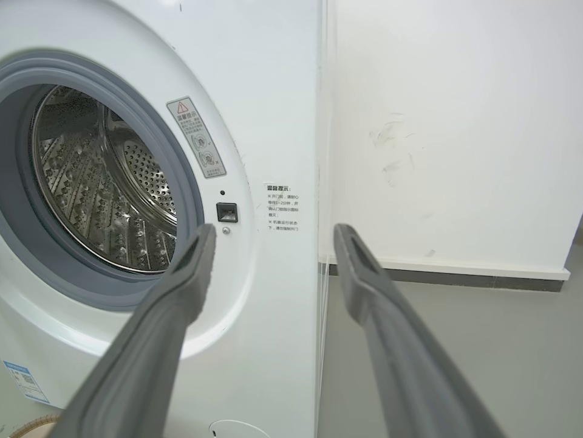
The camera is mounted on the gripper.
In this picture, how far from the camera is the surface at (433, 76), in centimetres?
approx. 75.7 centimetres

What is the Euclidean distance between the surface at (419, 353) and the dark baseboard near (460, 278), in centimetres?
approx. 101.9 centimetres

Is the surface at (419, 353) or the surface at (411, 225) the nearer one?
the surface at (419, 353)

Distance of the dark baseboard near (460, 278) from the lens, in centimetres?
approx. 95.0 centimetres

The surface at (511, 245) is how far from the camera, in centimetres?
approx. 88.6 centimetres

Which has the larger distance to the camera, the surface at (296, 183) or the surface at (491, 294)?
the surface at (491, 294)

